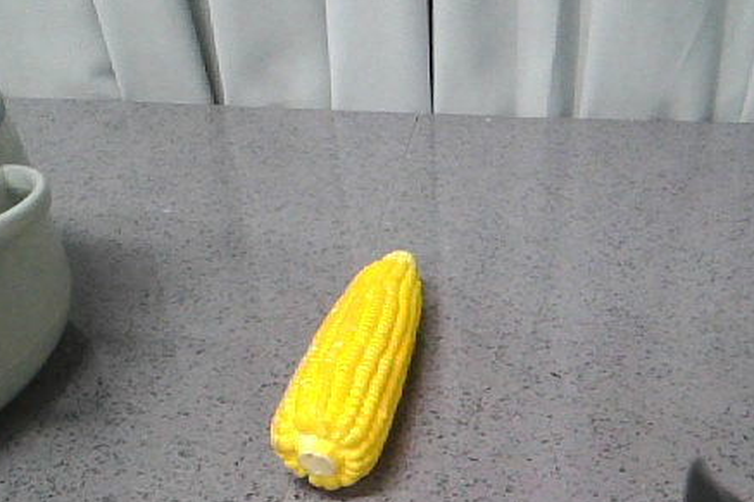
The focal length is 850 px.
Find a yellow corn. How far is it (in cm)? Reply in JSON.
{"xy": [333, 421], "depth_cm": 36.6}
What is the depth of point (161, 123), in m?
0.738
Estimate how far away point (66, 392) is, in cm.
45.0
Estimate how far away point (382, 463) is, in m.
0.406
